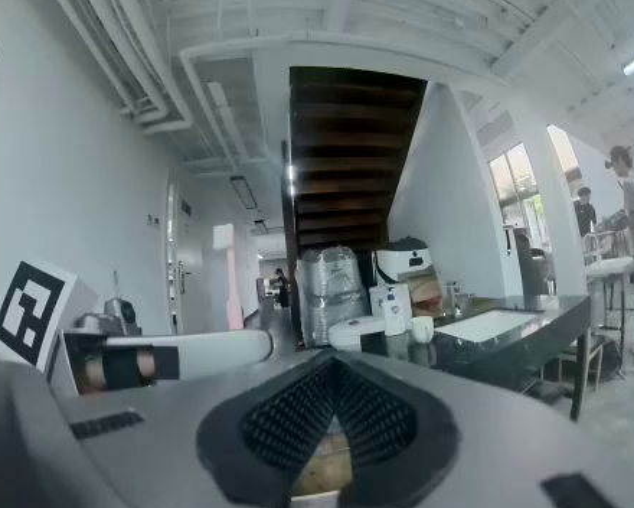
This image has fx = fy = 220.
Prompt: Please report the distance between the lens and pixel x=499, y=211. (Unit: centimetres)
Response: That's 127.8 centimetres.

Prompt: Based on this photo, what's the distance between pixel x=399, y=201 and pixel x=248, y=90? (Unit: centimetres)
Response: 200.3 centimetres

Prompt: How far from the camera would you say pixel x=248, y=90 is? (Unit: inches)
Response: Maybe 65.1 inches.

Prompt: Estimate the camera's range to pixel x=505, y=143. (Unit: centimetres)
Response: I'd estimate 237.7 centimetres.

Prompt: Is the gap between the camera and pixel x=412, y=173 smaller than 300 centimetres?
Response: Yes

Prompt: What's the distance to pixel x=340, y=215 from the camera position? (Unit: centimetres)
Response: Maybe 275.7 centimetres.

